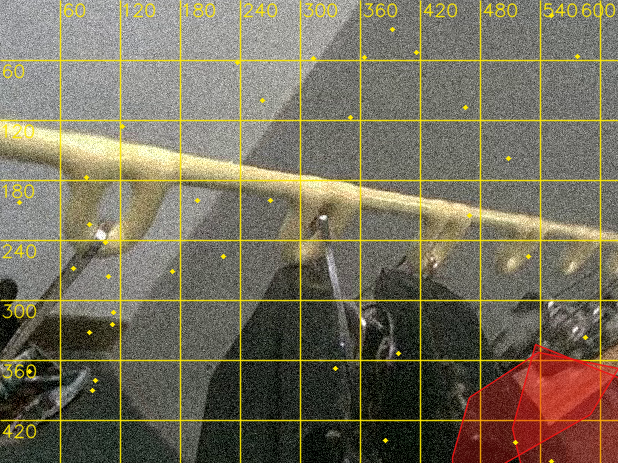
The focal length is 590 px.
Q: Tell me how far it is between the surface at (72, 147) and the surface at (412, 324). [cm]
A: 5.3 cm.
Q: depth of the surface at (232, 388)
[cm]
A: 6.9 cm.
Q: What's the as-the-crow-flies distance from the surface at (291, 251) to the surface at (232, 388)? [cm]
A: 3.5 cm.
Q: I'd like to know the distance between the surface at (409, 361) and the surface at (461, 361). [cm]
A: 0.8 cm.
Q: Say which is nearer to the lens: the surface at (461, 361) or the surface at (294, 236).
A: The surface at (461, 361).
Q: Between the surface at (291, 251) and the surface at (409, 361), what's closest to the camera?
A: The surface at (409, 361).
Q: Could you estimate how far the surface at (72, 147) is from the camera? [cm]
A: 8.2 cm.
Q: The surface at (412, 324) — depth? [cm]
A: 8.1 cm.
